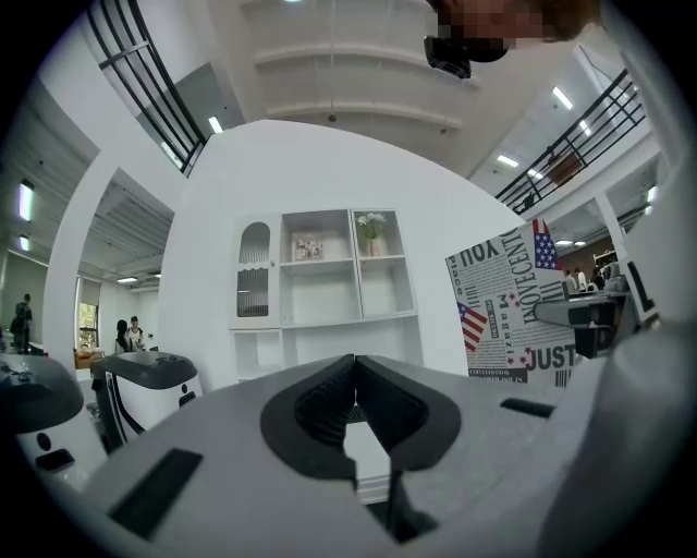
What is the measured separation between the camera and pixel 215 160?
1.27 meters

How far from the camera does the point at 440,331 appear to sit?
1005mm

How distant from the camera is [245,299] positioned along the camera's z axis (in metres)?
0.76

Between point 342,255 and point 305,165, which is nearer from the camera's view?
point 342,255

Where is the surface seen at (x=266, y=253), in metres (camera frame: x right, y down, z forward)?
(-0.450, -0.126, 0.814)

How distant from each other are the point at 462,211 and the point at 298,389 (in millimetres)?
1738

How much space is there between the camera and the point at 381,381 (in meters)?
0.08

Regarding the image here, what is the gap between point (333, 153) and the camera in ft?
4.41

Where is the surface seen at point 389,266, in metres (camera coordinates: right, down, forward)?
(0.244, -0.067, 1.021)

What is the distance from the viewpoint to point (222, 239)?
1062 millimetres

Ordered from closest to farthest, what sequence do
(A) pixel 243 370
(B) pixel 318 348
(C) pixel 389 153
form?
1. (A) pixel 243 370
2. (B) pixel 318 348
3. (C) pixel 389 153

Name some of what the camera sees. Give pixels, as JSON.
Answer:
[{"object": "book", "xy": [510, 311]}]

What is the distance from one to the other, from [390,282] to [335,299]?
0.38m

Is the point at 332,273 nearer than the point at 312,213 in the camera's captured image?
No

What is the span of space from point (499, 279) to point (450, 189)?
1.62m

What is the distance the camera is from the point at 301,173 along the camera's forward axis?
125.2cm

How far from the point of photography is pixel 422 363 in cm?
76.3

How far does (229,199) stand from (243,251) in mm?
773
